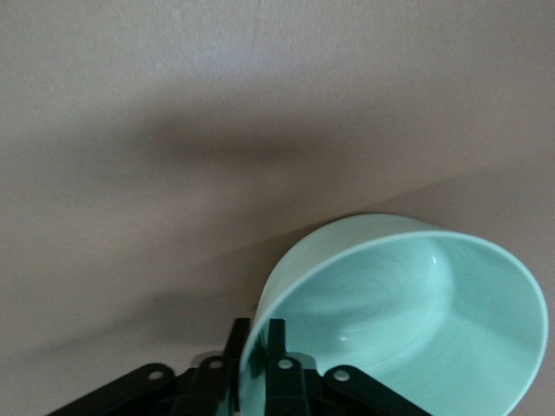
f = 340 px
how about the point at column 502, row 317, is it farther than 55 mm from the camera yes
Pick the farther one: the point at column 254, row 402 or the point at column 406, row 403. the point at column 254, row 402
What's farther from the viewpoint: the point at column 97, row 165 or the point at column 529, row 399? the point at column 529, row 399
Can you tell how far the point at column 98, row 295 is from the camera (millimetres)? 148 mm
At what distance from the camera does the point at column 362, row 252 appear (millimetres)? 149 mm
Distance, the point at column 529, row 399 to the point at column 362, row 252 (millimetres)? 162 mm
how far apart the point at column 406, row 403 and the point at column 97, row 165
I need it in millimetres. 133 mm
